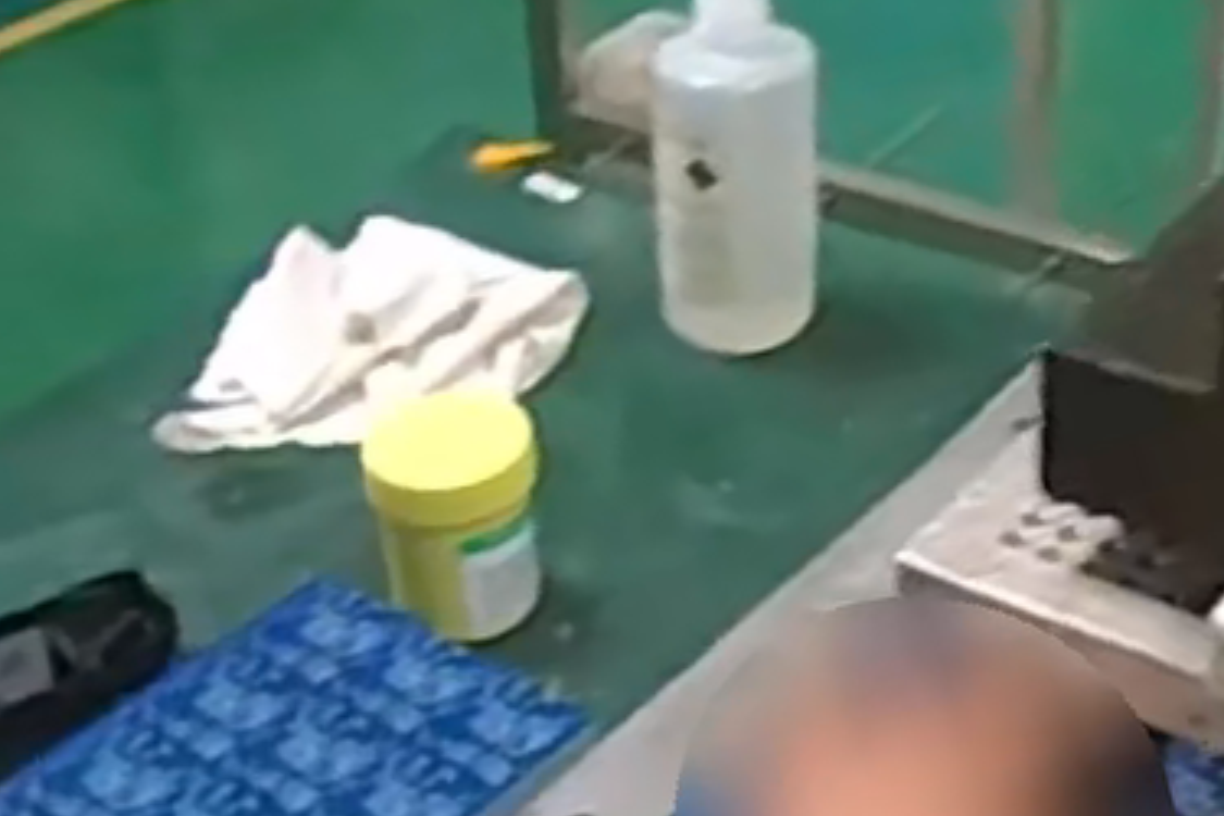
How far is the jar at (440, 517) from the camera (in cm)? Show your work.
Endpoints: (468, 386), (468, 645)
Actual size ~ 10.2 cm
Size in pixels = 645 - 386 = 259 px
Focal length ~ 2060 px
Depth = focal length * actual size / size in pixels = 2060 * 10.2 / 259 = 81.1 cm
